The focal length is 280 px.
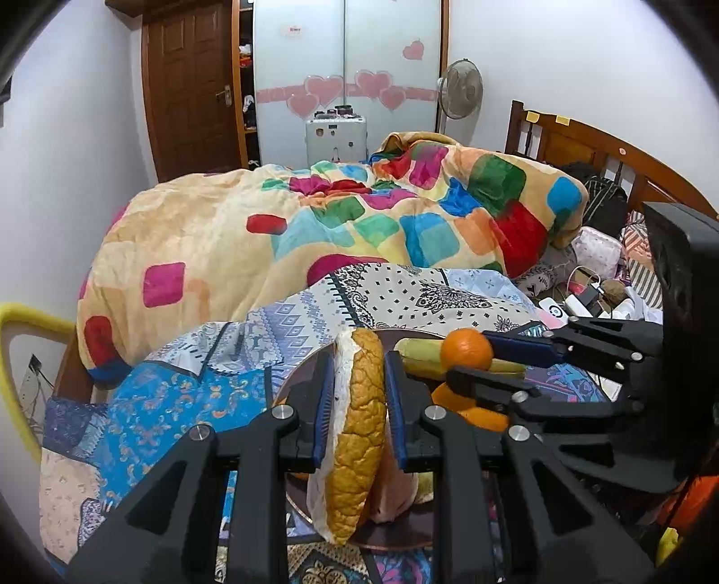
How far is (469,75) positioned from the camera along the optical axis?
1.22m

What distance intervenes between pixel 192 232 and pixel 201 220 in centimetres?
6.3

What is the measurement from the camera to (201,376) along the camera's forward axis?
29.6 centimetres

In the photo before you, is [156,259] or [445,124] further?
[445,124]

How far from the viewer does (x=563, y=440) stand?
72 millimetres

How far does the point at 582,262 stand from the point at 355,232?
2.523ft

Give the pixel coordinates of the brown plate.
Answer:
[292,382]

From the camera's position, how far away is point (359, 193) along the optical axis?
0.75 m

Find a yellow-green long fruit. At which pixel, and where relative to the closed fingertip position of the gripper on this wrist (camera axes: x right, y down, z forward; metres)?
(420,351), offset (0.049, 0.015, 0.086)

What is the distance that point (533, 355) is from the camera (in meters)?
0.14

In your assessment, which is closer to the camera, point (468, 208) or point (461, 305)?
point (461, 305)

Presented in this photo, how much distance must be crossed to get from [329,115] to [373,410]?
1751 millimetres

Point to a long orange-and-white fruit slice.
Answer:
(357, 431)

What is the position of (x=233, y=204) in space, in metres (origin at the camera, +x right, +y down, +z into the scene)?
(-0.307, -0.208, 0.599)

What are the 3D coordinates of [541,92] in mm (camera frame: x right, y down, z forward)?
(979, -1068, 960)

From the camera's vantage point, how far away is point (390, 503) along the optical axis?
4.77 inches

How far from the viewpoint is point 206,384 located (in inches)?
8.99

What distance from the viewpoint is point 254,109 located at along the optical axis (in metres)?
1.48

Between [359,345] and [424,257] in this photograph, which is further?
[424,257]

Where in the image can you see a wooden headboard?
(607, 153)

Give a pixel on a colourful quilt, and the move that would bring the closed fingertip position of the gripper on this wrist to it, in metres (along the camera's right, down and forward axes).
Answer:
(360, 216), offset (0.000, -0.191, 0.441)

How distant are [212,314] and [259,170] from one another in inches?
23.19
